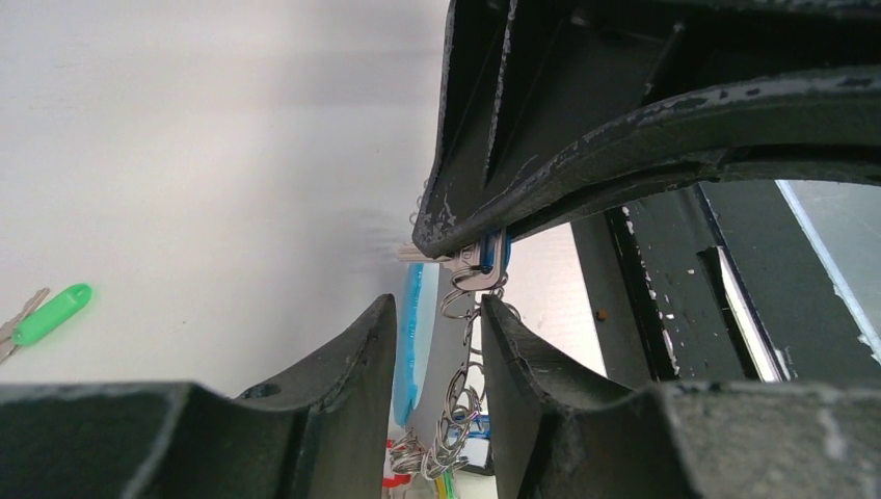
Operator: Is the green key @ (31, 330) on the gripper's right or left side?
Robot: left
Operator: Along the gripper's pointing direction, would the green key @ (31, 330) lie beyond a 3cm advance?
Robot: yes
